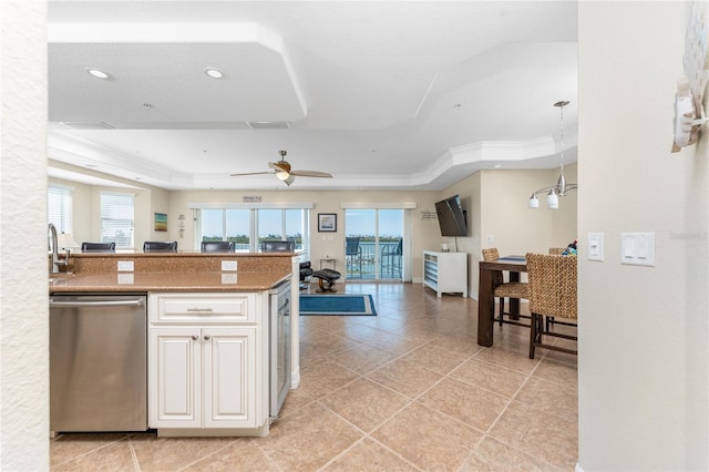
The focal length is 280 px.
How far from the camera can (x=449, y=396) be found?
2006 millimetres

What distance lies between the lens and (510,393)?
2037 millimetres

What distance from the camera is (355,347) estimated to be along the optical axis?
113 inches

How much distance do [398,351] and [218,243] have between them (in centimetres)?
289

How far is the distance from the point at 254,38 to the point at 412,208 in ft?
19.0

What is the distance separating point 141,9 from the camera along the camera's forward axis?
159cm

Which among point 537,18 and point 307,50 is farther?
point 307,50

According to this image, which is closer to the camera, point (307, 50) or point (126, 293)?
point (126, 293)

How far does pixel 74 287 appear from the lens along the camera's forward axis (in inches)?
60.4

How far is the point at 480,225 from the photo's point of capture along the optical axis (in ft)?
15.8

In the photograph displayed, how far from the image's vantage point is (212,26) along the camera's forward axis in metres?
1.69

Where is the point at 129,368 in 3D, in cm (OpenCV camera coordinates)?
(-126, 74, 156)

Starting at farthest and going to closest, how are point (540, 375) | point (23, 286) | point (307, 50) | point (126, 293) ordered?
point (540, 375)
point (307, 50)
point (126, 293)
point (23, 286)

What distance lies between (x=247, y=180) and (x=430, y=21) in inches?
225

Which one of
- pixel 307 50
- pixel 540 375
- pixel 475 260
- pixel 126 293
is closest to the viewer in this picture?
pixel 126 293

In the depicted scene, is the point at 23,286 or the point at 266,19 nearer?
the point at 23,286

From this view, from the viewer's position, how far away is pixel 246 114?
8.54 feet

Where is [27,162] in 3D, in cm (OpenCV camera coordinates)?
(-47, -11, 40)

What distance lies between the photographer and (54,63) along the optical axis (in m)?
1.86

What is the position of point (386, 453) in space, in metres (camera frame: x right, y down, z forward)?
(0.17, 1.17, 1.50)

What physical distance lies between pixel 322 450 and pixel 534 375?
1.83 metres

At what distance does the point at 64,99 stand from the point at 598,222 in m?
3.83

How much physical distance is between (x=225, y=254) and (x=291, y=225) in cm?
519
